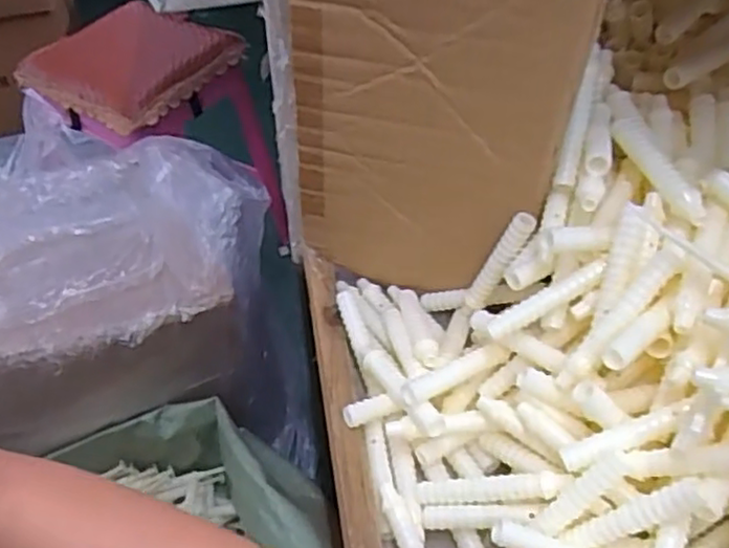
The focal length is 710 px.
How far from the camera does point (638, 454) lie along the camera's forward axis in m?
0.37

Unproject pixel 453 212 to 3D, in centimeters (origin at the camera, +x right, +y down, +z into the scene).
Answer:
(6.0, -4.2, 49.0)

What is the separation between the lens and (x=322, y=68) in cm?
42.6

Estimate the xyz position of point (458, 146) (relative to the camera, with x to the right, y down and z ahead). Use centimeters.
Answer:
(5.7, -7.8, 44.4)

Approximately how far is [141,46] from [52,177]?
43.8 cm

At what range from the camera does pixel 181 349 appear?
0.87 meters

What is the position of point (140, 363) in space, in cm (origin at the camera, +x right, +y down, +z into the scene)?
(-27.5, 11.0, 85.2)

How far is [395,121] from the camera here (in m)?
0.44

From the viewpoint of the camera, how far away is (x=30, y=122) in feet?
3.16

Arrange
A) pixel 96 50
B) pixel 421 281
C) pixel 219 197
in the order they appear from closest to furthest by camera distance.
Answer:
pixel 421 281 < pixel 219 197 < pixel 96 50

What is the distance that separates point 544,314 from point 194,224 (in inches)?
21.35

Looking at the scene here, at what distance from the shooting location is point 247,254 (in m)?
0.87

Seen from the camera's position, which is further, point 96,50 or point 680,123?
point 96,50

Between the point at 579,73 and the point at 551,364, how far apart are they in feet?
0.56

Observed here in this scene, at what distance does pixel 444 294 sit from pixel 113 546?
0.31m

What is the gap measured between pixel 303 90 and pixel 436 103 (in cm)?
8.2

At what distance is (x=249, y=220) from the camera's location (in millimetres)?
878

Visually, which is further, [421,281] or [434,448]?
[421,281]

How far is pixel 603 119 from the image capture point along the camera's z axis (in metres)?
0.47

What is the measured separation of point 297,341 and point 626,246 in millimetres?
882

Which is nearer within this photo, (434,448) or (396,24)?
(396,24)

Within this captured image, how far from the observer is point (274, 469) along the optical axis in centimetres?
83.4

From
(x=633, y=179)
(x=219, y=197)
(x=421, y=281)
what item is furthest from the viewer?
(x=219, y=197)
